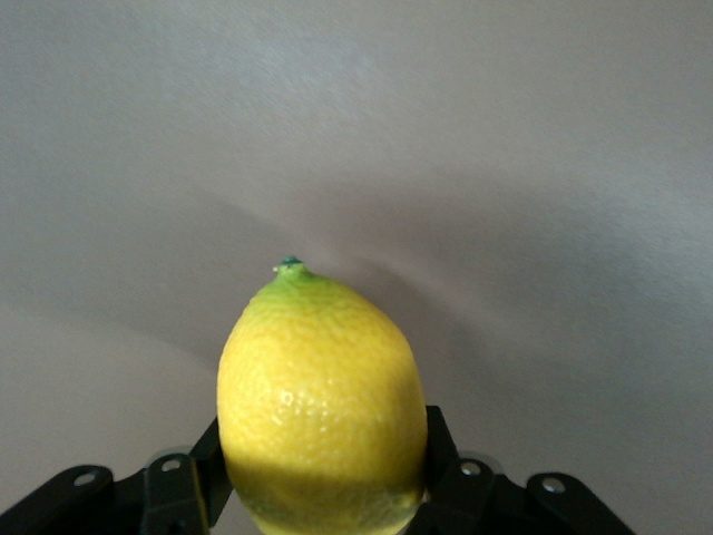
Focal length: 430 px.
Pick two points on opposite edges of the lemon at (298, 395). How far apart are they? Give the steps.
True size ≈ 5.9 cm
Endpoints: (217, 395), (422, 395)
Size in the image = 422 - 217 = 205 px
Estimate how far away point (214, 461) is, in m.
0.125
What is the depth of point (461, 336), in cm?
19.7
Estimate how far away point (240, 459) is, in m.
0.113
